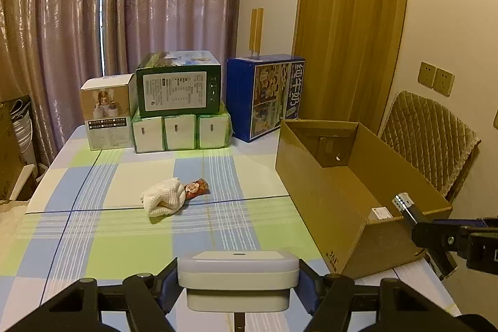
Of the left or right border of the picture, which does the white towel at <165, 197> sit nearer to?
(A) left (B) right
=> A
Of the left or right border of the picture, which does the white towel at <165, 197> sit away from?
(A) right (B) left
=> A
